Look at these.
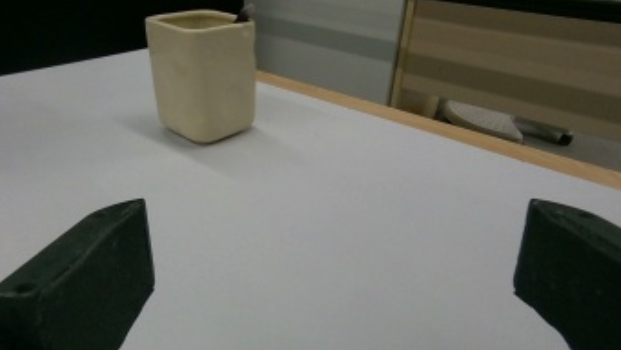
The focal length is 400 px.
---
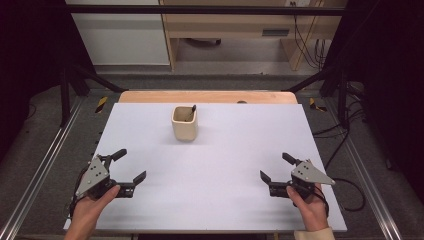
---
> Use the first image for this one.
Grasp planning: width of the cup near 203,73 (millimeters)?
97 mm
